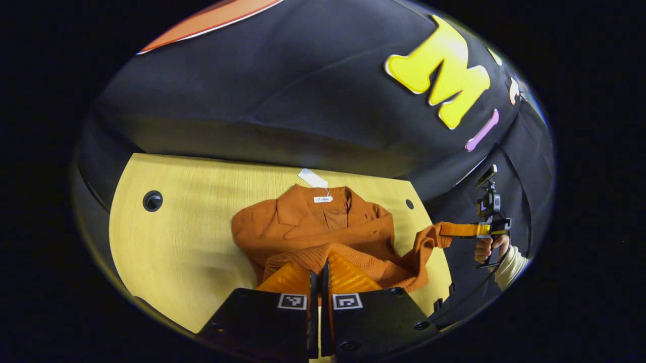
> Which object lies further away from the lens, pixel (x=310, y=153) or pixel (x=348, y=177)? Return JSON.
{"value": "pixel (x=348, y=177)"}
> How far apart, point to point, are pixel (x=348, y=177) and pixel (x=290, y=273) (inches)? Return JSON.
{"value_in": 18.1}
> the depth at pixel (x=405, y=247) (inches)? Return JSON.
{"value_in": 18.9}
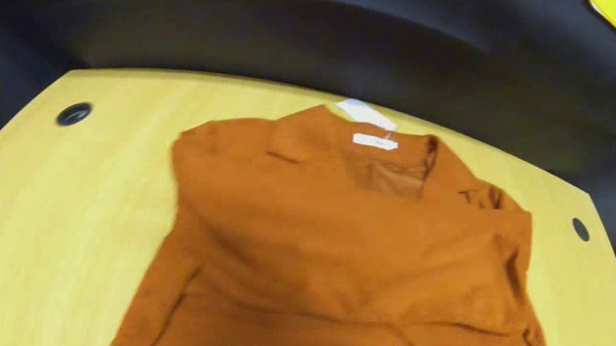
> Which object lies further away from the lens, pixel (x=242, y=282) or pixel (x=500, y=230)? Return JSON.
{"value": "pixel (x=500, y=230)"}
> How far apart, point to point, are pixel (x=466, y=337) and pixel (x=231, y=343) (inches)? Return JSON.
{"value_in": 7.7}
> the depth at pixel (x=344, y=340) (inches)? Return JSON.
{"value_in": 7.4}
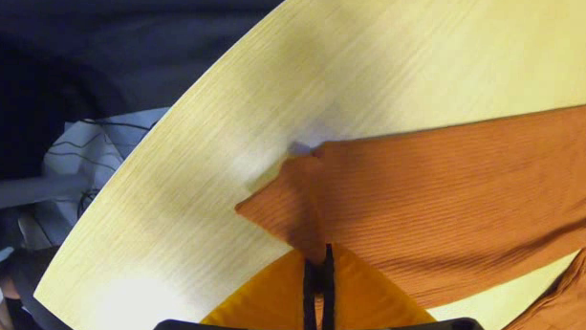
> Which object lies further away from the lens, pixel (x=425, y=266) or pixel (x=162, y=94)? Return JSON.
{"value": "pixel (x=162, y=94)"}
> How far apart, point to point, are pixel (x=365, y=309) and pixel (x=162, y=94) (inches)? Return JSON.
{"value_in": 36.1}
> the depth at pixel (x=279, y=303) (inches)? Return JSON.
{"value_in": 4.0}
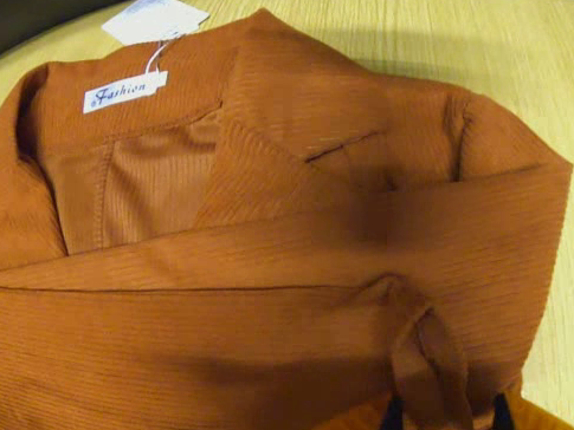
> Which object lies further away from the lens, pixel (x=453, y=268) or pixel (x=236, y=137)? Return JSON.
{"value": "pixel (x=236, y=137)"}
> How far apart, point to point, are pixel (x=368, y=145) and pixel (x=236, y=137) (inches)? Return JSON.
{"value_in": 2.5}
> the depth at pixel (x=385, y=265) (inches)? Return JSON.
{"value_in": 6.0}
